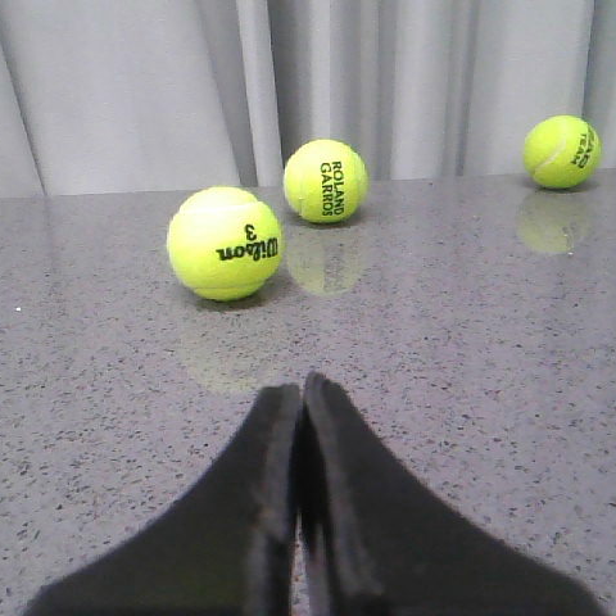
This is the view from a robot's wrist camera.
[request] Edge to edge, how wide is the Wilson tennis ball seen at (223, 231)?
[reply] Around 0.066 m.
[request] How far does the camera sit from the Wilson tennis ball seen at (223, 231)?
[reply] Around 0.347 m.
